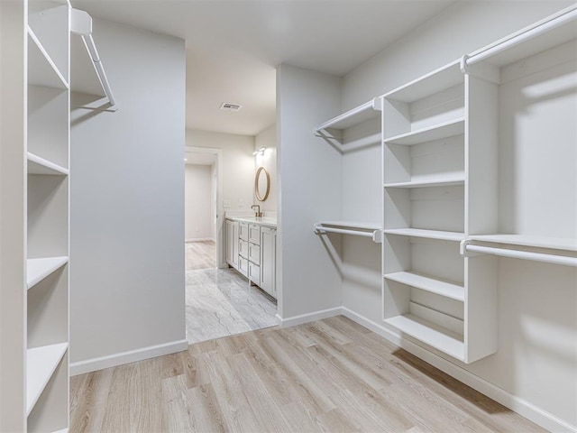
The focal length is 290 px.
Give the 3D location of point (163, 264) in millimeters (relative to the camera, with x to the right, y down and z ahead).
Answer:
(-964, 372, 2205)

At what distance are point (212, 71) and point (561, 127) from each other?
274cm

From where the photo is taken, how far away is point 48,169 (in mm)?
1069

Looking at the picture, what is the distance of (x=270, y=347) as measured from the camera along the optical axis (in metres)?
2.29

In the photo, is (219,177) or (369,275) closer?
(369,275)

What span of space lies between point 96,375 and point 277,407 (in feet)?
4.14

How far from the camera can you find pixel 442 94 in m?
1.92

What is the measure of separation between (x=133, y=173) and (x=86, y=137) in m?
0.37

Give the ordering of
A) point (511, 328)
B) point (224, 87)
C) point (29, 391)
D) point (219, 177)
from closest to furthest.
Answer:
1. point (29, 391)
2. point (511, 328)
3. point (224, 87)
4. point (219, 177)

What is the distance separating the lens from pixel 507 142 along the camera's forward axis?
1.59m

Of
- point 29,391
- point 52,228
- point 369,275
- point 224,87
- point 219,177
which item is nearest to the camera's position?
point 29,391

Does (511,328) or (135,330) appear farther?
(135,330)

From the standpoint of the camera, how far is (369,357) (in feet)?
6.96

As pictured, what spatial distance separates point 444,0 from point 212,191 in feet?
25.2

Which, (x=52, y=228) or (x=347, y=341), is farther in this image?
(x=347, y=341)

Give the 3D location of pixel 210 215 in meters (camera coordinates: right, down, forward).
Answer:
(-2.40, -0.04, 8.79)

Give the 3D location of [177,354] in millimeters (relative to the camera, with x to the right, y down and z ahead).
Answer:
(-853, 1060, 2189)

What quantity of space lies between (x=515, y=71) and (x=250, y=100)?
9.06 feet

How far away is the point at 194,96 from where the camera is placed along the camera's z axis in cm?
347

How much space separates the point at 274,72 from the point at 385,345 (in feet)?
8.90

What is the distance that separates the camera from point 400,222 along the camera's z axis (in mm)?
2121

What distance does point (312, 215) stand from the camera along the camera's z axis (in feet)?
9.22

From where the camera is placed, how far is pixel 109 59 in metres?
2.02
